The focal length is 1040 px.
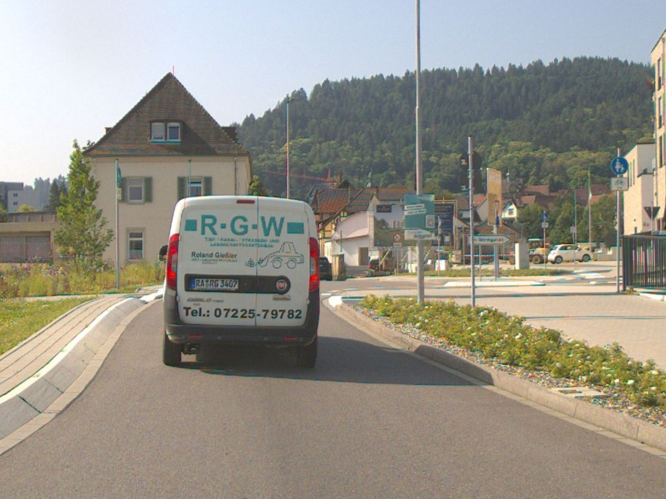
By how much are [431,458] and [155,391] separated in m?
3.29

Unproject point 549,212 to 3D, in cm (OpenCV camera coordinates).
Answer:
(1233, -204, 6034)

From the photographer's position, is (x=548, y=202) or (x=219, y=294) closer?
(x=219, y=294)

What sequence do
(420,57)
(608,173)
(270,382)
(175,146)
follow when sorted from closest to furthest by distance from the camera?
(270,382)
(420,57)
(608,173)
(175,146)

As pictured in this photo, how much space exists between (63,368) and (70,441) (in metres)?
3.06

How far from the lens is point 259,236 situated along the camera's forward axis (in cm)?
1103

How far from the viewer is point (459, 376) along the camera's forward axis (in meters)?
11.2

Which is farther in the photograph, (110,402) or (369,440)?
(110,402)

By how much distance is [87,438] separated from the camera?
7.31 metres

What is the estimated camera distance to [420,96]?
20.4 meters

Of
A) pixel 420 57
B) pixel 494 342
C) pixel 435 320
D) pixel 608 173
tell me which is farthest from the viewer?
pixel 608 173

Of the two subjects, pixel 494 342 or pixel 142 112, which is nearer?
pixel 494 342

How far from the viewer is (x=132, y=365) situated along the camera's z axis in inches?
441

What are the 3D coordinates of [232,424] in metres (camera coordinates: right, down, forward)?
(-0.78, 1.30, 8.11)

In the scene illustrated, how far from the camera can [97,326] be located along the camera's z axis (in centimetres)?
1424

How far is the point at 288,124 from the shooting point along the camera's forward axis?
49032 mm

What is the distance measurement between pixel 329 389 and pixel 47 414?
114 inches

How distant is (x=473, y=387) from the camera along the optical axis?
1039 centimetres

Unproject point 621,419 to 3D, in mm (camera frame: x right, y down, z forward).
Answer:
(2293, 1291, 8511)

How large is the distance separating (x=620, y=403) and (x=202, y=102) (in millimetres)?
68701

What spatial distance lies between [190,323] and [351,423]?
3219 millimetres

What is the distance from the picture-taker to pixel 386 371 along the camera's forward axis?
1141cm

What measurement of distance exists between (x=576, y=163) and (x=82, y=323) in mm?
14780
